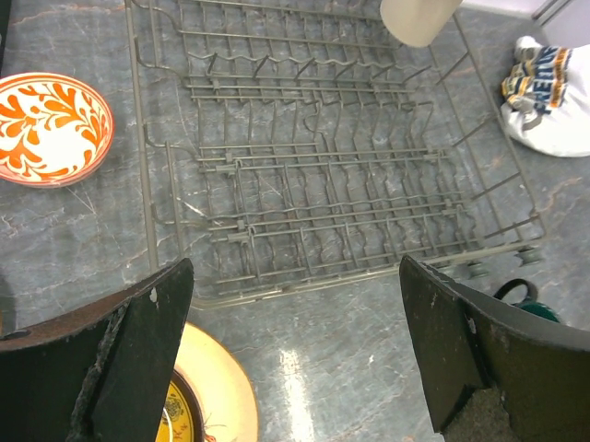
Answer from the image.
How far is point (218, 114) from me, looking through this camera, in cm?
approximately 44.3 centimeters
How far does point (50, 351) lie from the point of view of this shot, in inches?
approximately 2.6 inches
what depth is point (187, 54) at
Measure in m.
approximately 0.455 meters
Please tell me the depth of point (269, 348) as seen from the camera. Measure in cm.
approximately 36.9 centimeters
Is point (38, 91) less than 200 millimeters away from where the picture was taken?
no
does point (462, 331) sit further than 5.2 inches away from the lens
no
